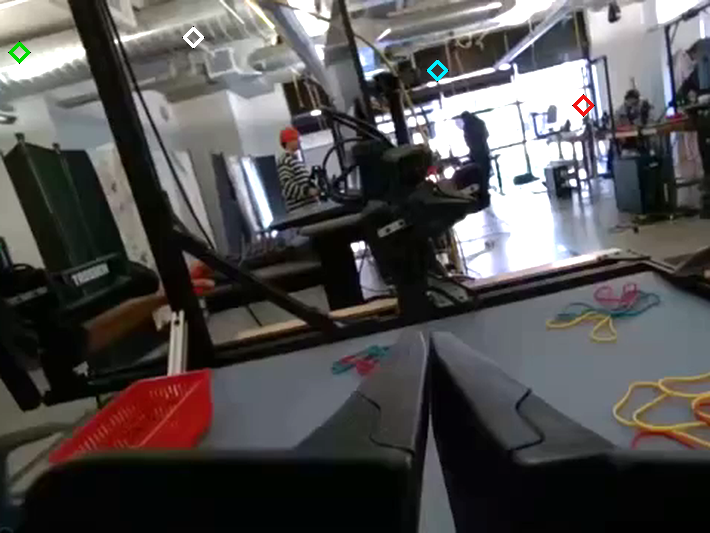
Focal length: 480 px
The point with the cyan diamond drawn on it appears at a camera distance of 16 ft.
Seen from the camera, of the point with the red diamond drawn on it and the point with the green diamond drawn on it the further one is the point with the red diamond drawn on it.
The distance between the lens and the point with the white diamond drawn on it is 14 ft.
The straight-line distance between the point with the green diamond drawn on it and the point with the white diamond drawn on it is 4 ft.
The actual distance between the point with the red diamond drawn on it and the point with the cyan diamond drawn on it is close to 5 ft.
